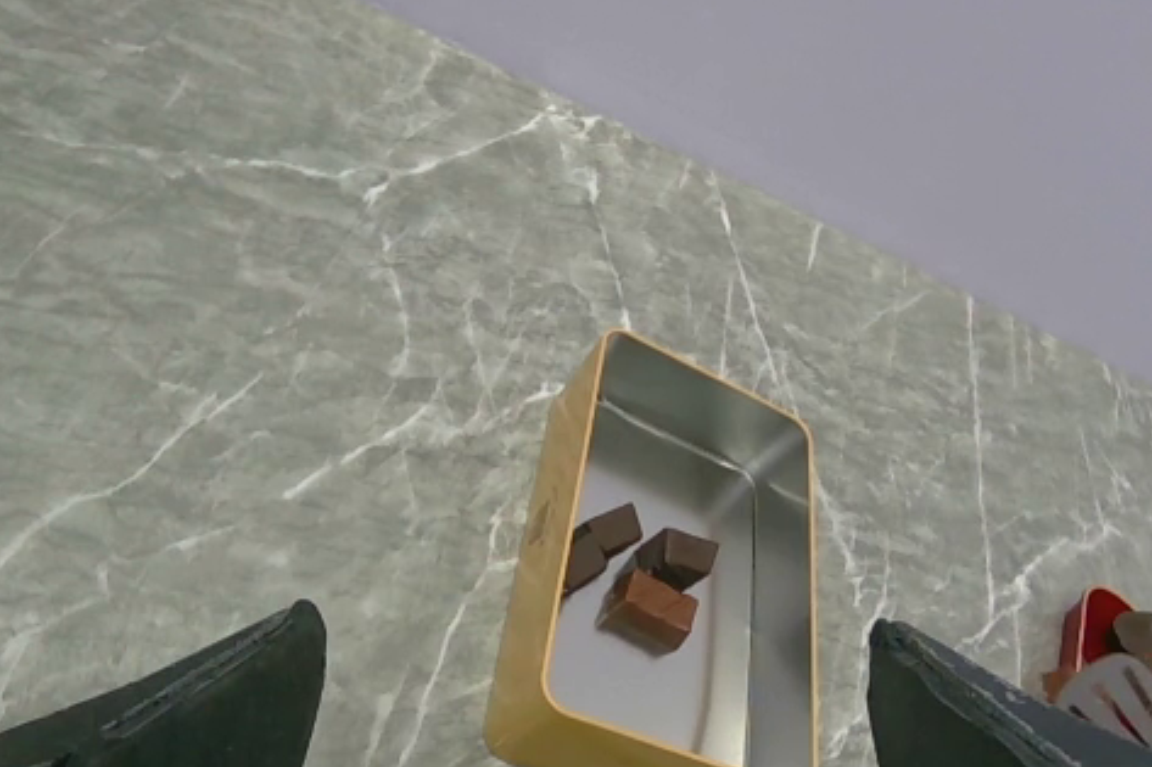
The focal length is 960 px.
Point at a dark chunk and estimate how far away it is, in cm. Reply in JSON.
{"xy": [673, 553], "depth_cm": 40.2}
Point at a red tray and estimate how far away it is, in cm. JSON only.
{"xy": [1085, 636], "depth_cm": 56.9}
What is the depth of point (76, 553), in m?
0.310
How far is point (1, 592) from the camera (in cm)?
29.3
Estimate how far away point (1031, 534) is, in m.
0.610
